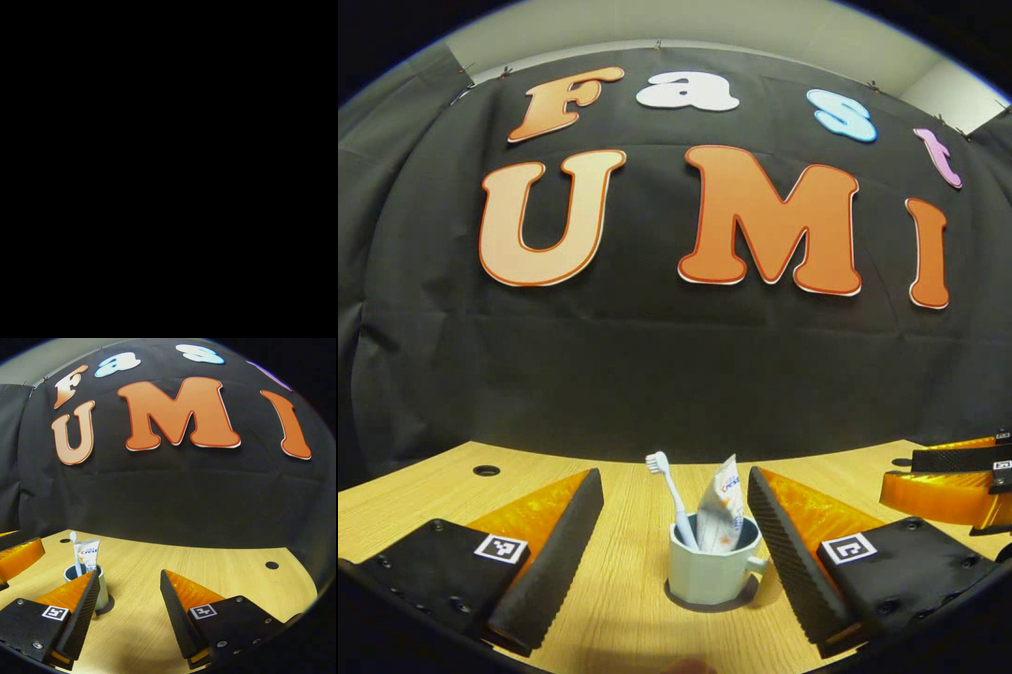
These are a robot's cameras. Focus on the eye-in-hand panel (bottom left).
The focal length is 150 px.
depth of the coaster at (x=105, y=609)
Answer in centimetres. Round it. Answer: about 22 cm
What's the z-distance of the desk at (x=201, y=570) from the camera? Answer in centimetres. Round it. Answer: about 40 cm
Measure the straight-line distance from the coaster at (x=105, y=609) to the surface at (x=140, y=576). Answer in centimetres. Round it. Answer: about 15 cm
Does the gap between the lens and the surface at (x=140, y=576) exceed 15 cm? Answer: yes
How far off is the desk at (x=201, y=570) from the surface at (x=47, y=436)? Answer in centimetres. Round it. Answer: about 87 cm
